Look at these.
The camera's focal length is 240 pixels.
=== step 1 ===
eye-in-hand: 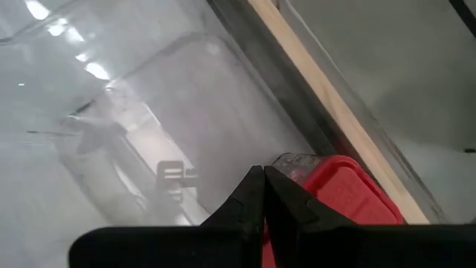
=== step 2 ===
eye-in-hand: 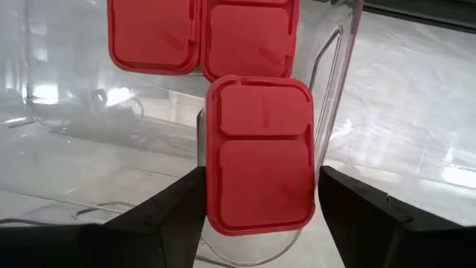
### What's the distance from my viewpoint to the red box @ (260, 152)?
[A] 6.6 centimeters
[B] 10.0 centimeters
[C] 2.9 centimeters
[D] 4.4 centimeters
[B] 10.0 centimeters

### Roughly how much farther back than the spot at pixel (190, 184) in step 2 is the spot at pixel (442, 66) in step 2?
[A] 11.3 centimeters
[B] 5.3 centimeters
[A] 11.3 centimeters

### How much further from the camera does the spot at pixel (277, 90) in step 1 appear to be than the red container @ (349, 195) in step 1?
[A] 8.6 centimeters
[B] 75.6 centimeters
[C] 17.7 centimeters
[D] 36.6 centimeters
[A] 8.6 centimeters

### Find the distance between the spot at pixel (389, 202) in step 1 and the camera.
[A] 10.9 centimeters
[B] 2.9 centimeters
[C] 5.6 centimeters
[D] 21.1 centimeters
[A] 10.9 centimeters

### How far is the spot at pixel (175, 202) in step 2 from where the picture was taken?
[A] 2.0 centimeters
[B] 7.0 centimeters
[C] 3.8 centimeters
[B] 7.0 centimeters

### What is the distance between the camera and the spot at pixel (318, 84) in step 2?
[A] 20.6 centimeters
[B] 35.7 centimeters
[A] 20.6 centimeters

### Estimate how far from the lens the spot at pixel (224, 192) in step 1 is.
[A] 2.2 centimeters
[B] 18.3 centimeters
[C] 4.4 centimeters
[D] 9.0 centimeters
[B] 18.3 centimeters

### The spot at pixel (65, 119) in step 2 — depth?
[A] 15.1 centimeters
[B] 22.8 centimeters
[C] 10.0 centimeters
[B] 22.8 centimeters

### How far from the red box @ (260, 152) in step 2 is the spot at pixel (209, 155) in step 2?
2.1 centimeters

